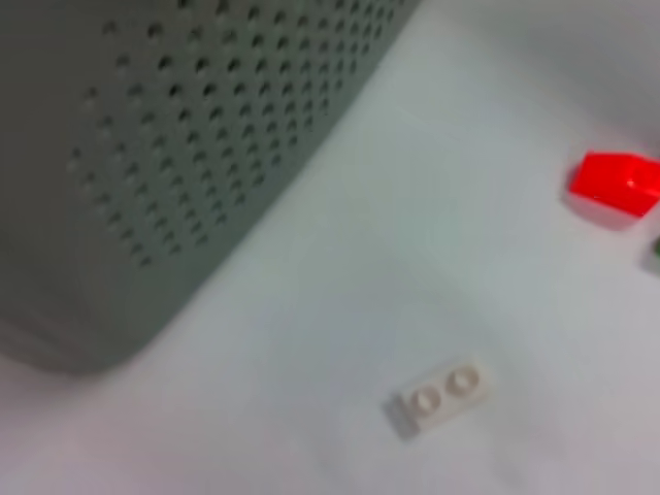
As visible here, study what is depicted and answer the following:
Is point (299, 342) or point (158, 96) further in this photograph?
point (299, 342)

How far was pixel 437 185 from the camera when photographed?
269mm

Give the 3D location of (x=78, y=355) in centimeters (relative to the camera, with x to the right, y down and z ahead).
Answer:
(-7.9, 3.4, 20.6)

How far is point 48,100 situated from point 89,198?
0.032 m

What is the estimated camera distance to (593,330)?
24.4cm

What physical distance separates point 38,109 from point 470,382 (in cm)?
17.1

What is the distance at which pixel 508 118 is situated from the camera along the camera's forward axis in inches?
11.16

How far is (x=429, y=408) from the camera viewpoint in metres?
0.227

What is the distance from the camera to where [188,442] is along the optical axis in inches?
8.96

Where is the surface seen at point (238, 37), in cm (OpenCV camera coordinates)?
(-2.2, -5.6, 16.6)

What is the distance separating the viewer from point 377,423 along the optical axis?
0.230m

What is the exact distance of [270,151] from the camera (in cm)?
22.0

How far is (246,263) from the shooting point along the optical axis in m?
0.255

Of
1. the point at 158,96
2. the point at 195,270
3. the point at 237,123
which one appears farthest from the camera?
the point at 195,270

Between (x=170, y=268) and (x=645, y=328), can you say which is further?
(x=645, y=328)

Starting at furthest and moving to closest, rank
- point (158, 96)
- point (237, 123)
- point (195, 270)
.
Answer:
point (195, 270), point (237, 123), point (158, 96)

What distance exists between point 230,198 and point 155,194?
0.140 feet

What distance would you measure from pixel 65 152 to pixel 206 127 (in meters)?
0.048

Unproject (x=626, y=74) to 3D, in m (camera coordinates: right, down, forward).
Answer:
(0.140, -0.082, 0.294)

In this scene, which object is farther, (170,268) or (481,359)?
(481,359)

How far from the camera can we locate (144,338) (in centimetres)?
22.8

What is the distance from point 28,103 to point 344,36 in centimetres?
12.9

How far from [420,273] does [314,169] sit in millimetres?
65
